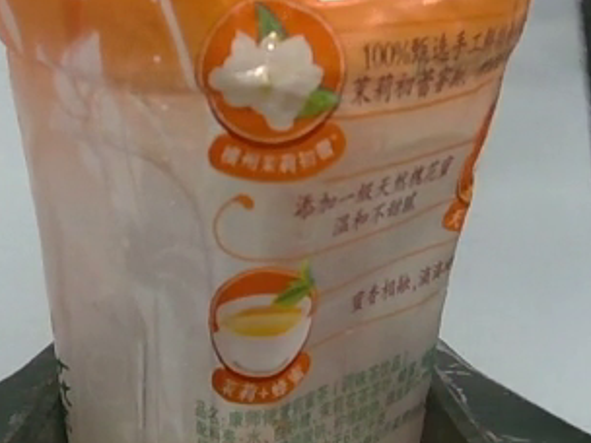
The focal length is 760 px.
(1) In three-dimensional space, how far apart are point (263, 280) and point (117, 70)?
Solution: 1.0 inches
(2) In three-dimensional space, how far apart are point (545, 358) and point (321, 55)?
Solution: 10.4 inches
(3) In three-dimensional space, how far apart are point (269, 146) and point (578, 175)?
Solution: 12.2 inches
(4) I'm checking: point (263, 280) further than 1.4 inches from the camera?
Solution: yes
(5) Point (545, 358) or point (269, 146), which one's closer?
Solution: point (269, 146)
